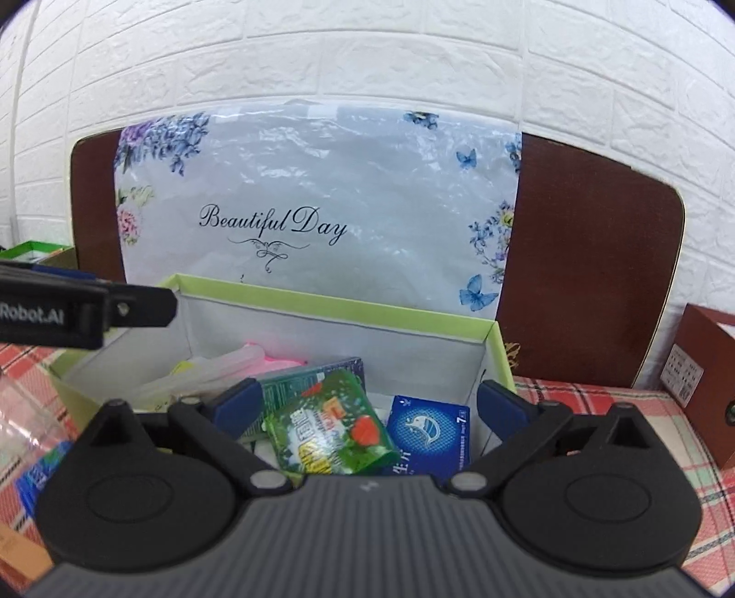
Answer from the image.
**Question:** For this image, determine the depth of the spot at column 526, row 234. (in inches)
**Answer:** ~11.3 inches

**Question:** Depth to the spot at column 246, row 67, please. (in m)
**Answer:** ~0.295 metres

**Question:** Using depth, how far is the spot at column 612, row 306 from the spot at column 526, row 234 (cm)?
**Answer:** ~12.7 centimetres

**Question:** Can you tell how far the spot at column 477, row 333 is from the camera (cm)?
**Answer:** ~24.7 centimetres

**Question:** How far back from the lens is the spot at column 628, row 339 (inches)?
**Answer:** ~11.6 inches

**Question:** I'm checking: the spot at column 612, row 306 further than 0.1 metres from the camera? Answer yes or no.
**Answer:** yes

